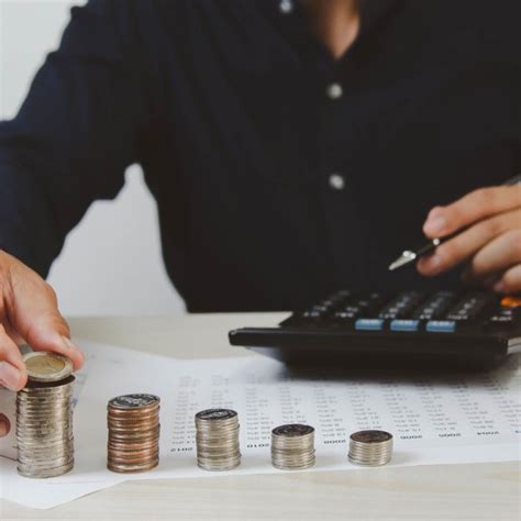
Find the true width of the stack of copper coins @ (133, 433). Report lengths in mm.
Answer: Around 23 mm, I'd say.
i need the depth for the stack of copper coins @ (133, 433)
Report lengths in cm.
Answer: The stack of copper coins @ (133, 433) sits about 60.7 cm away.
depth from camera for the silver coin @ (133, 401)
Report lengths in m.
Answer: Roughly 0.620 m from the viewpoint.
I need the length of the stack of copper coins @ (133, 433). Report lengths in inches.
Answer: 1.4 in or so.
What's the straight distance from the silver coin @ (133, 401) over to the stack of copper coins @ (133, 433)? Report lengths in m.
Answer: approx 0.018 m
